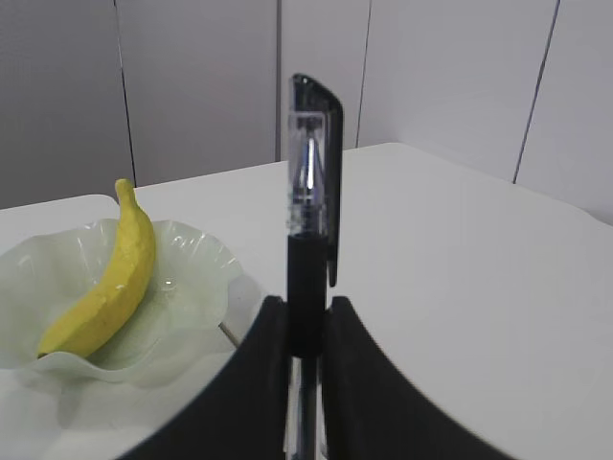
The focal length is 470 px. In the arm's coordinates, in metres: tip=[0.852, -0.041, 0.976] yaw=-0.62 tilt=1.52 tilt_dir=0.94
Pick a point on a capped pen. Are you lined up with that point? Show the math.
Capped pen: pixel (309, 241)
Where the gripper would land if it went straight down: (303, 310)
Offset right in the image: about -0.001 m
Offset up in the image: about -0.006 m, ignoring height (the point only appears above the landing spot because of the viewpoint)
Image right, in the arm's axes = (cos(yaw), sin(yaw)) = (cos(-0.62), sin(-0.62)) = (0.814, -0.581)
Image up, in the arm's axes = (-sin(yaw), cos(yaw)) = (0.581, 0.814)
Move = offset right * image right + offset up * image up = -0.001 * (0.814, -0.581) + (-0.006) * (0.581, 0.814) = (-0.004, -0.004) m
Target = tip + move = (0.852, -0.041) + (-0.004, -0.004) = (0.848, -0.045) m
Distance to move = sqrt((-0.004)^2 + (-0.004)^2) = 0.006 m
Lined up (within 0.02 m)? 0.006 < 0.02, so yes
